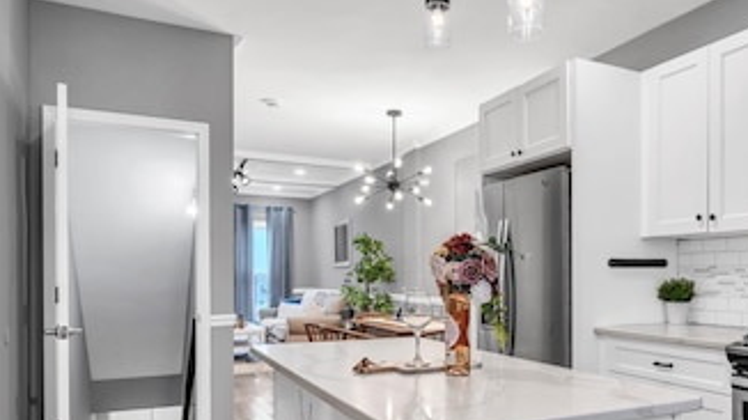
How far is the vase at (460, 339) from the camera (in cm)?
193.1
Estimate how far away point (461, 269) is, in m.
1.835
